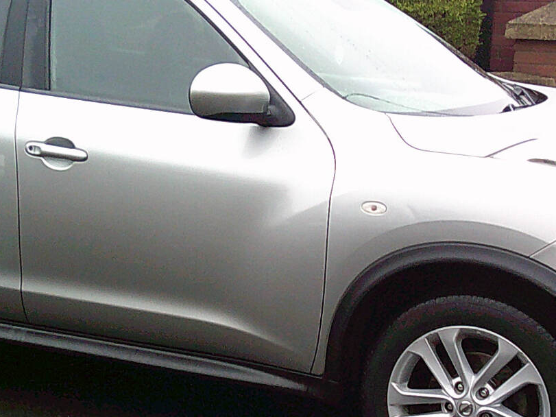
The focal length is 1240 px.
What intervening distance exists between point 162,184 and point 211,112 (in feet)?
1.20

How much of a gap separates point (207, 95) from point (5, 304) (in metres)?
1.28

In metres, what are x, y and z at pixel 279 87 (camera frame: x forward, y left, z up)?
(4.32, 0.00, 0.42)

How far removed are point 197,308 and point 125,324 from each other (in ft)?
1.07

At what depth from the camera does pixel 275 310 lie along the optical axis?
4240mm

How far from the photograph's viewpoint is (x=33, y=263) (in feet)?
15.3

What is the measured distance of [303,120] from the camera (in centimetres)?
426

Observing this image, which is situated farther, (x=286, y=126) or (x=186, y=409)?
(x=186, y=409)

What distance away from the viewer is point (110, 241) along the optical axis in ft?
14.7

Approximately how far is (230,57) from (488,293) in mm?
1253

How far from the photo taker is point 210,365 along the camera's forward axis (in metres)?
4.45

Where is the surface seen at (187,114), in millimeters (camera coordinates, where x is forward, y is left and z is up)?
(4451, 322, 334)

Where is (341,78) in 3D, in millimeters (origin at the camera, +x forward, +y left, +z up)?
(4535, -231, 468)

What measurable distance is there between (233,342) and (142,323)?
37 cm

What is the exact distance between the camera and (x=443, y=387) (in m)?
4.04

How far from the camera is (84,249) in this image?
14.9 feet

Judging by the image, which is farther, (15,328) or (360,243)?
(15,328)

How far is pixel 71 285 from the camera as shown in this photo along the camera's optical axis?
4.62 metres

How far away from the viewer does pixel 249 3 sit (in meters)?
4.62

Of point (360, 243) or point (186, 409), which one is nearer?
point (360, 243)

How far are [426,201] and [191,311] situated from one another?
960mm
